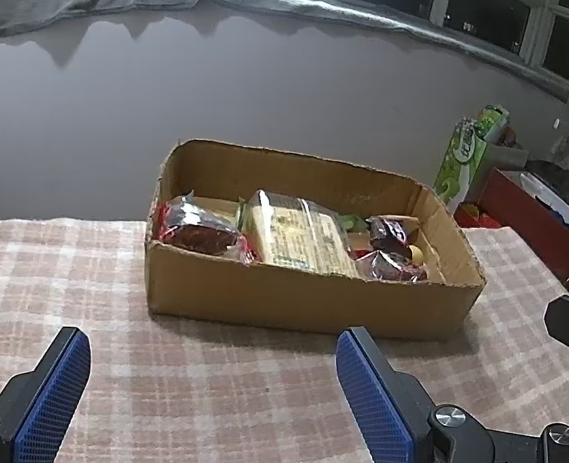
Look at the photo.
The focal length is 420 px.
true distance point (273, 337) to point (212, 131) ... 560 millimeters
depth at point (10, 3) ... 500 millimeters
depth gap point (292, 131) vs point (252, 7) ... 173 millimeters
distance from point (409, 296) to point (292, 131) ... 600 millimeters
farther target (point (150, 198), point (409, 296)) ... point (150, 198)
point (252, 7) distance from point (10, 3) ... 416 millimeters
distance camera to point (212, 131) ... 773 millimeters
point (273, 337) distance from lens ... 298 millimeters
